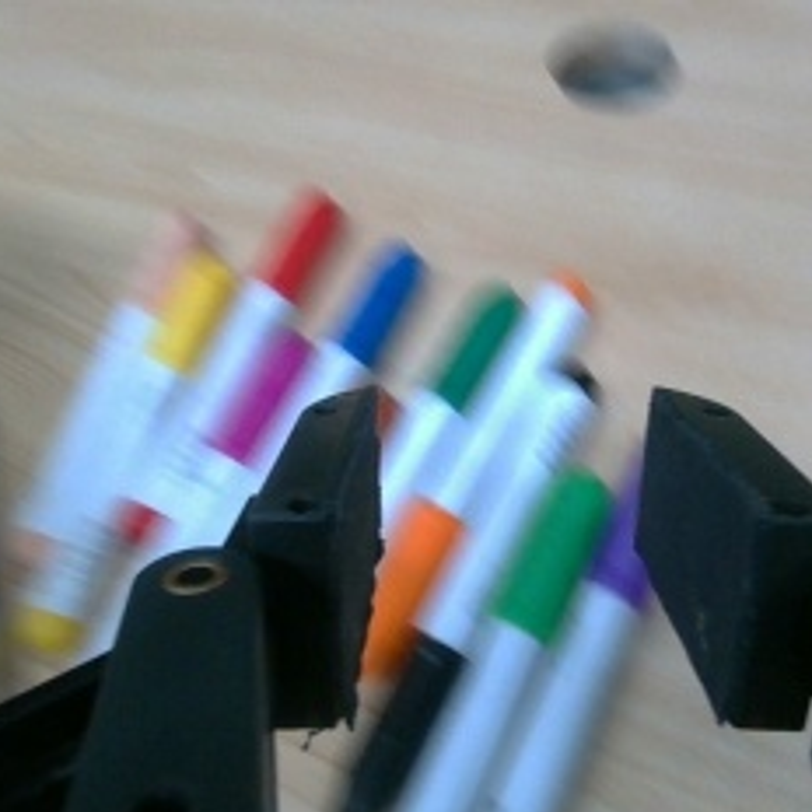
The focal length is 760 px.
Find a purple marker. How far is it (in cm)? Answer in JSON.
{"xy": [544, 754], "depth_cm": 17.0}
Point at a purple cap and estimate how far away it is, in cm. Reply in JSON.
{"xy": [621, 572], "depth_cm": 18.9}
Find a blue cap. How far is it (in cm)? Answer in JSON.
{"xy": [397, 264], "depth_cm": 25.0}
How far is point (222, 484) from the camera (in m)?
0.216
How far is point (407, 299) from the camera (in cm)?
24.9
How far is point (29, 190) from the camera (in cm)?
31.8
